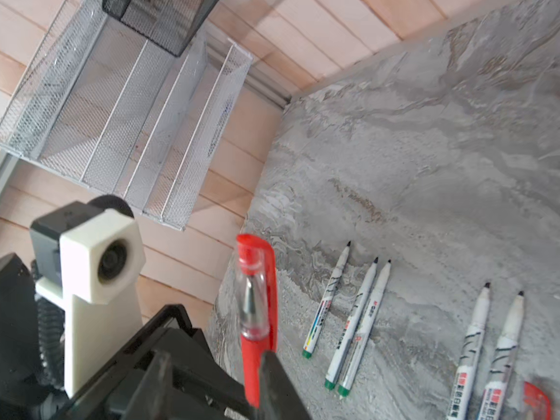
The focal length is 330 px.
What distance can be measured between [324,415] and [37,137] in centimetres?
50.6

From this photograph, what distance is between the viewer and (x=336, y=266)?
423mm

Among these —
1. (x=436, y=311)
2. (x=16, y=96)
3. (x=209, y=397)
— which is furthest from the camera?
(x=16, y=96)

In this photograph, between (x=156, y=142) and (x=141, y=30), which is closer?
(x=141, y=30)

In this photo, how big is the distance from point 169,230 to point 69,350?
0.522 m

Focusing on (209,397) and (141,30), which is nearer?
(209,397)

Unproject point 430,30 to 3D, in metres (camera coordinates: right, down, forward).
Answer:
(0.192, -0.222, 0.462)

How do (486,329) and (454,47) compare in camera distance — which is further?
(454,47)

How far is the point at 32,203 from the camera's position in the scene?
50.1cm

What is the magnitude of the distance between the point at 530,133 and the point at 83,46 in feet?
1.879

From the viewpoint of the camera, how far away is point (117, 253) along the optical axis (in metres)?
0.135

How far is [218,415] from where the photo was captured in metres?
0.071

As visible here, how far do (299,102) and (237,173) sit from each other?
0.191 meters

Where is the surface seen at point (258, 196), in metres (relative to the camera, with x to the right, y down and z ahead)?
(-0.051, -0.027, 0.673)

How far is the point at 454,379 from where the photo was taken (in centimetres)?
29.4

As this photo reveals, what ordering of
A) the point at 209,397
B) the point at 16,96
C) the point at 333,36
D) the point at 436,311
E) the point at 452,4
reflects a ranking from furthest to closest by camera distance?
the point at 333,36, the point at 452,4, the point at 16,96, the point at 436,311, the point at 209,397

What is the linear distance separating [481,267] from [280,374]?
277 mm

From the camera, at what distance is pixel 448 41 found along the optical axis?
16.81 inches

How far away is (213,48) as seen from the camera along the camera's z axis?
23.49 inches

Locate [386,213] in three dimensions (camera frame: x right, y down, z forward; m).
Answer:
(0.115, 0.002, 0.404)

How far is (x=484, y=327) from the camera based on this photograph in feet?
0.956

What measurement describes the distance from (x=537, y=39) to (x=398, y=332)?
0.933 ft

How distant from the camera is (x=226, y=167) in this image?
27.31 inches
